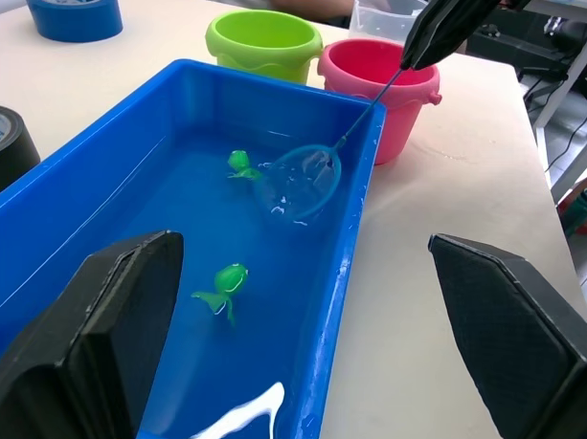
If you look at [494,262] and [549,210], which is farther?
[549,210]

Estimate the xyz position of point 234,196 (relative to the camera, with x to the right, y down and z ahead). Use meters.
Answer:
(-0.047, -0.018, 0.297)

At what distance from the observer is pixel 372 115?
292mm

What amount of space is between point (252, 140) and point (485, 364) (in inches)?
11.61

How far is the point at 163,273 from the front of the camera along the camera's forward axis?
84 mm

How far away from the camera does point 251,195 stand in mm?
299

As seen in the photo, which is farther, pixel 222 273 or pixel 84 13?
pixel 84 13

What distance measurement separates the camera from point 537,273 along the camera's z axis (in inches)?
2.80

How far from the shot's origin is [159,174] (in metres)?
0.309

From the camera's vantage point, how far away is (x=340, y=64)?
1.157 feet

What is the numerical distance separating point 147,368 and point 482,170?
1.308 feet

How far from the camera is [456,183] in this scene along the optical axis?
0.373 meters

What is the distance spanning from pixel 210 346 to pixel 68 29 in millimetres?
512

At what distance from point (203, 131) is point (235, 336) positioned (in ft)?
0.687

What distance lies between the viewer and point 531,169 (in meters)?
0.405

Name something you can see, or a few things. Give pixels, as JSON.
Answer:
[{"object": "tub", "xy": [105, 176]}]

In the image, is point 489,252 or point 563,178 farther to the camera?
point 563,178

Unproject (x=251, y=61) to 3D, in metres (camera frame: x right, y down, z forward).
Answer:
(-0.038, -0.140, 0.336)
